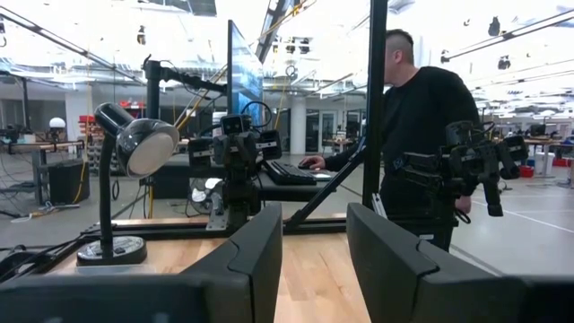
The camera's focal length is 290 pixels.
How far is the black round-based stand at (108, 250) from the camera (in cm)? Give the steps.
Actual span ≈ 10.8 cm
Edges: (77, 252), (146, 249)
Span in pixels = sqrt((146 - 77)^2 + (252 - 249)^2) = 69 px
Depth = focal length * actual span / span in pixels = 290 * 10.8 / 69 = 45.4 cm
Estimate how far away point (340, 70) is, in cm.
417.4
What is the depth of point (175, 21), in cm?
387.7
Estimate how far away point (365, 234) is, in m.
0.09
